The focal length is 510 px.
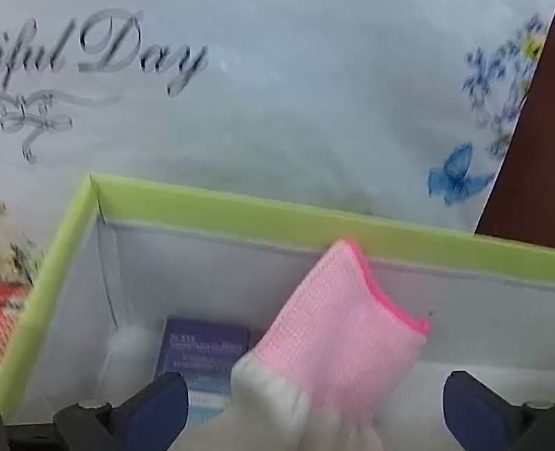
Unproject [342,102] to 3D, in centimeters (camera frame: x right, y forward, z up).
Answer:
(2.9, 22.4, 5.5)

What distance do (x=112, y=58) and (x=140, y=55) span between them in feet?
0.04

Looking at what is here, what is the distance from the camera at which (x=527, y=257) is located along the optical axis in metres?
0.20

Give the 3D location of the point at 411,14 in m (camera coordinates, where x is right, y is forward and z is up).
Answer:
(0.056, 0.200, 0.091)

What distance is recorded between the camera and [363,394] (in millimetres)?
197

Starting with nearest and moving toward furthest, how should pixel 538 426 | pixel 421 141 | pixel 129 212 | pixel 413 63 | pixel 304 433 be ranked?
1. pixel 538 426
2. pixel 304 433
3. pixel 129 212
4. pixel 413 63
5. pixel 421 141

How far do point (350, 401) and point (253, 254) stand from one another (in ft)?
0.23

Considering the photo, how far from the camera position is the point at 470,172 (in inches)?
9.89

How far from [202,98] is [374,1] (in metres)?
0.09

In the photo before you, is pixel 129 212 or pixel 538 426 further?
pixel 129 212

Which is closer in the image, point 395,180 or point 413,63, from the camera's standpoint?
point 413,63

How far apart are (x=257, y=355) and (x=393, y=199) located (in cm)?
12.1

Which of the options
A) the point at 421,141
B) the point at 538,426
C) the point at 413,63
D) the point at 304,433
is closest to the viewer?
the point at 538,426

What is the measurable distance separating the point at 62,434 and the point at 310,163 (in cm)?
18.1

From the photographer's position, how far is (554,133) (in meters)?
0.24

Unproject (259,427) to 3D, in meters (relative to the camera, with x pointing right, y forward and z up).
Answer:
(-0.007, 0.170, -0.071)

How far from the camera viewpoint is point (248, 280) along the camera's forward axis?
21.1 centimetres

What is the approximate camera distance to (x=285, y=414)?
0.554 ft

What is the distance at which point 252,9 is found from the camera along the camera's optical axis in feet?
0.64

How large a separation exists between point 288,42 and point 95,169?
0.11 meters

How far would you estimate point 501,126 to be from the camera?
237 millimetres

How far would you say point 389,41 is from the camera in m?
0.21
